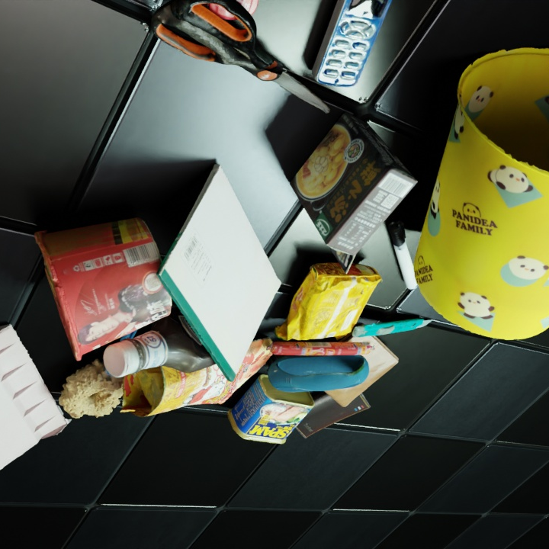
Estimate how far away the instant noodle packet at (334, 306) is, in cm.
91.5
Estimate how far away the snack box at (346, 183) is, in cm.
74.1
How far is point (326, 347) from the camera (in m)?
0.940
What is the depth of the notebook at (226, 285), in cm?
77.4
